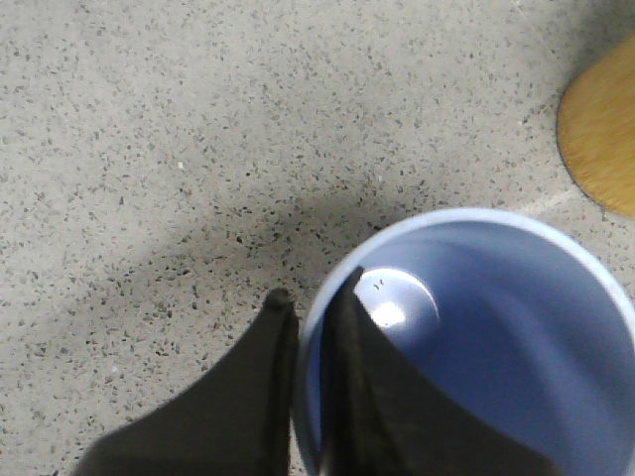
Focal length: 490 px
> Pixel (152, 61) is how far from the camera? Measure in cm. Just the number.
22.4
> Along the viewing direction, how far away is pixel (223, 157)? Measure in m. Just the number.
0.218
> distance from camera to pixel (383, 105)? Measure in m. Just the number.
0.226
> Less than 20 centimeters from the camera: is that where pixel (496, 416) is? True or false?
true
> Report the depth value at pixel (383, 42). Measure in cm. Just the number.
23.1
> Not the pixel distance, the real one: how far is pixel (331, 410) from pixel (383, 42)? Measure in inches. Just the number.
7.2
